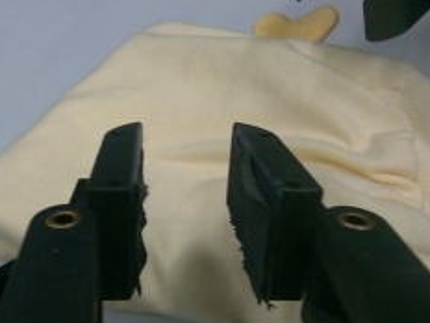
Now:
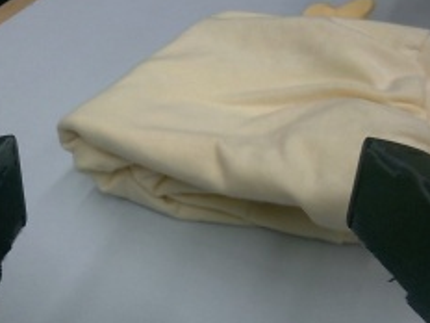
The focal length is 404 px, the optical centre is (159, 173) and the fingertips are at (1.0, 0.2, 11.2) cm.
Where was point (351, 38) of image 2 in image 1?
[316, 73]
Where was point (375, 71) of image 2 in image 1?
[350, 123]
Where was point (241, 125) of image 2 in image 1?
[187, 195]
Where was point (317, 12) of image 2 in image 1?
[272, 27]
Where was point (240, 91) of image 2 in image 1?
[183, 142]
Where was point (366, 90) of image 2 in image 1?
[341, 152]
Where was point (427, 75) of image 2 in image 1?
[414, 129]
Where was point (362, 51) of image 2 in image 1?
[332, 92]
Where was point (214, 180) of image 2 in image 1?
[149, 296]
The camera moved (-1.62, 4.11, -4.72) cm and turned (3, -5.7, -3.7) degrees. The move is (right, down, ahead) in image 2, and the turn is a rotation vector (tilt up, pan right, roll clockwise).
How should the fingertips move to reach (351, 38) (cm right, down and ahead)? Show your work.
In image 1: (316, 73)
Lens distortion: small
Corrected for the turn = (316, 73) rotated by (-3, 5.7, 3.7) degrees = (368, 103)
Disparity in y = 103 - 38 = 65 px
Pixels from centre = 103 - 173 = -70 px
Depth = (focal length · move down - pixels from centre · move ahead) / disparity = (404 · 4.11 - (-70) · (-4.72)) / 65 = (1660.44 - 330.4) / 65 = 1330.04 / 65 = 20.5 cm
Right of the camera = (x - centre x) · depth / focal length = (351 - 159) · 20.5 / 404 = 9.7 cm
Down from the camera = (y - centre y) · depth / focal length = (38 - 173) · 20.5 / 404 = -6.9 cm
Offset = (right, down, depth) - fingertips = (9.7, -6.9, 20.5) - (1.0, 0.2, 11.2) = (8.7, -7.1, 9.3) cm
Between the fingers? no
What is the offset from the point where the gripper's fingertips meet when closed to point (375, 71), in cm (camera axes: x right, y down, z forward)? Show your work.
In image 1: (350, 123)
Lens distortion: small
Corrected for the turn = (350, 123) rotated by (-3, 5.7, 3.7) degrees = (403, 157)
Disparity in y = 157 - 71 = 86 px
Pixels from centre = 157 - 173 = -16 px
Depth = (focal length · move down - pixels from centre · move ahead) / disparity = (404 · 4.11 - (-16) · (-4.72)) / 86 = (1660.44 - 75.52) / 86 = 1584.92 / 86 = 18.4 cm
Right of the camera = (x - centre x) · depth / focal length = (375 - 159) · 18.4 / 404 = 9.8 cm
Down from the camera = (y - centre y) · depth / focal length = (71 - 173) · 18.4 / 404 = -4.6 cm
Offset = (right, down, depth) - fingertips = (9.8, -4.6, 18.4) - (1.0, 0.2, 11.2) = (8.8, -4.8, 7.2) cm
Between the fingers? no
